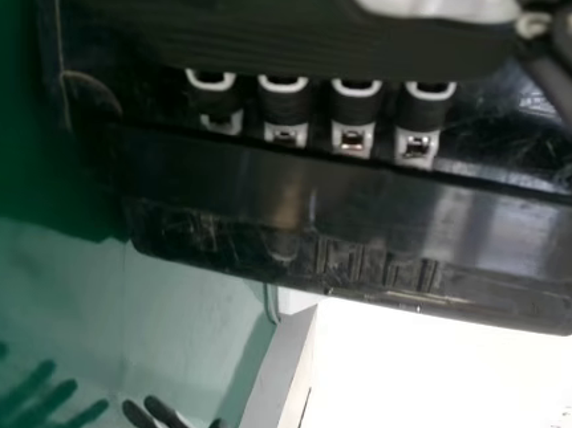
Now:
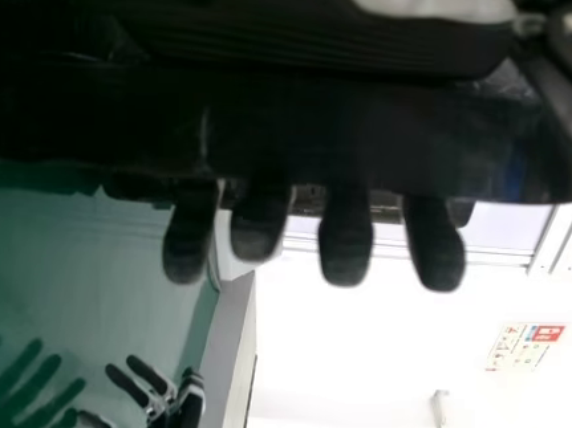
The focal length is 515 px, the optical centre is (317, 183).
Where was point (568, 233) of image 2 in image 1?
out of view
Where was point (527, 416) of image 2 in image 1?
out of view
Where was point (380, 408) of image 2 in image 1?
out of view
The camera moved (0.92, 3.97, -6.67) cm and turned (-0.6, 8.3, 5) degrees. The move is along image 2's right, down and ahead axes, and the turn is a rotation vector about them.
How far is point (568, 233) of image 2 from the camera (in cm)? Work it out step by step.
Same point in image 1: out of view, so can't triangulate
Estimated depth ≈ 75.8 cm
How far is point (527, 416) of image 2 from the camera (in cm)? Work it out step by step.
Same point in image 1: out of view, so can't triangulate
Estimated depth ≈ 109.7 cm
